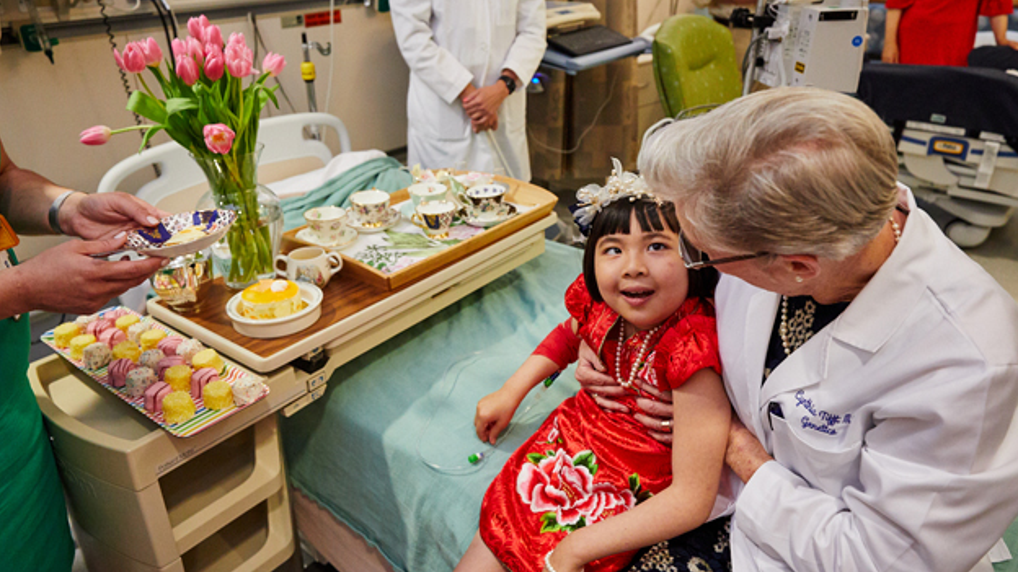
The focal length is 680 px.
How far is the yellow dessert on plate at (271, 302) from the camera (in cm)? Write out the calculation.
Opposite edges: (237, 307), (306, 304)
Physical size ≈ 13.2 cm
Size in pixels = √((306 − 237)² + (307 − 304)²) = 69 px
Distance from the camera = focal length × physical size / size in pixels = 680 × 13.2 / 69 = 130.1 cm
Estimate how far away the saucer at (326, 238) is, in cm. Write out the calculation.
Opposite edges: (295, 238), (357, 236)
Physical size ≈ 14.9 cm
Size in pixels = √((357 − 295)² + (238 − 236)²) = 62 px
Distance from the camera = focal length × physical size / size in pixels = 680 × 14.9 / 62 = 163.4 cm
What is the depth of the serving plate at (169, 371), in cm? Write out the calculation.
Opposite edges: (44, 335), (268, 391)
Physical size ≈ 38.1 cm
Size in pixels = √((268 − 44)² + (391 − 335)²) = 231 px
Distance from the camera = focal length × physical size / size in pixels = 680 × 38.1 / 231 = 112.2 cm
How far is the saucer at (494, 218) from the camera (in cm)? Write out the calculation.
Opposite edges: (465, 220), (517, 214)
Physical size ≈ 13.5 cm
Size in pixels = √((517 − 465)² + (220 − 214)²) = 52 px
Distance from the camera = focal length × physical size / size in pixels = 680 × 13.5 / 52 = 176.5 cm
